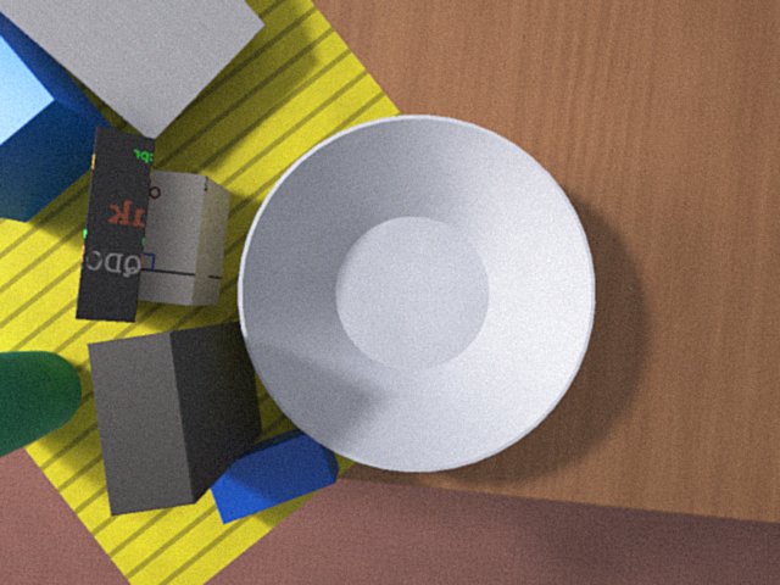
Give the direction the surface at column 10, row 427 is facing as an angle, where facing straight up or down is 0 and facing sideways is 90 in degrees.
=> 89
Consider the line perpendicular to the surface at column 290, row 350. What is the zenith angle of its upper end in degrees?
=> 46
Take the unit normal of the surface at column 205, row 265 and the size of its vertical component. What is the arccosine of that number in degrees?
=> 90
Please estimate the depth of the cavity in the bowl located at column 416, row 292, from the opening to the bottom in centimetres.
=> 5.0
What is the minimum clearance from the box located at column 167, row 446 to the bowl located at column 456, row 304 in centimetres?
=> 1.2
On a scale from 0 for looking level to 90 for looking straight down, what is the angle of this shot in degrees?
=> 89
